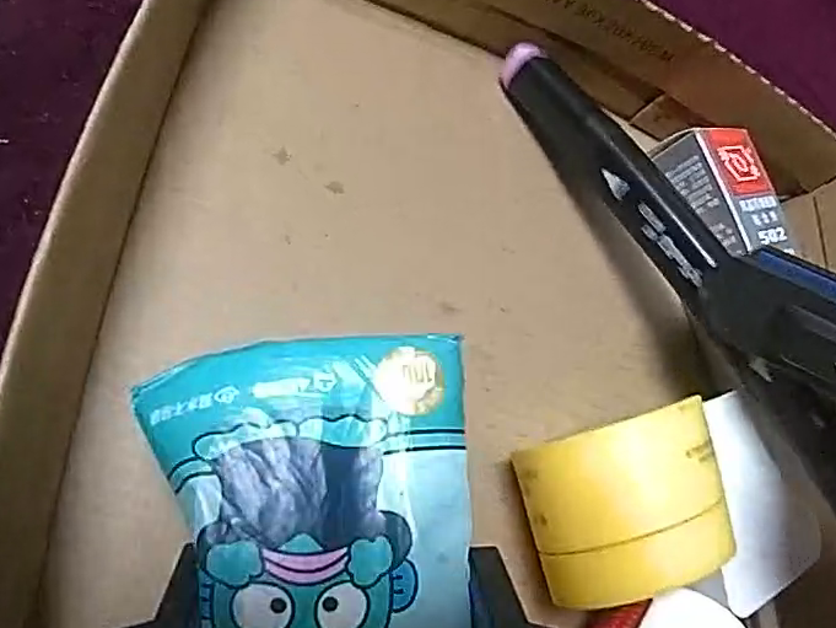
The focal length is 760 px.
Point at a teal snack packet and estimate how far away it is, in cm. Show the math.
Position in the image: (319, 570)
Opposite edges: (196, 587), (470, 572)
Span in pixels = √((470 - 196)² + (587 - 572)²) = 274 px
Actual span ≈ 3.9 cm
Distance = focal length × actual span / span in pixels = 760 × 3.9 / 274 = 10.8 cm
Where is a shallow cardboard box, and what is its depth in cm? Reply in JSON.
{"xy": [104, 177], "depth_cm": 11.9}
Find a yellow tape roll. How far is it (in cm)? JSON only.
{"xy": [626, 503], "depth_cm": 12.5}
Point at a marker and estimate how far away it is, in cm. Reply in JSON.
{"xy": [608, 165], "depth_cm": 16.8}
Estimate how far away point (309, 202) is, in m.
0.16
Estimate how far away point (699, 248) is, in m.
0.15
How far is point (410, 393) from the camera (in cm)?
11.0
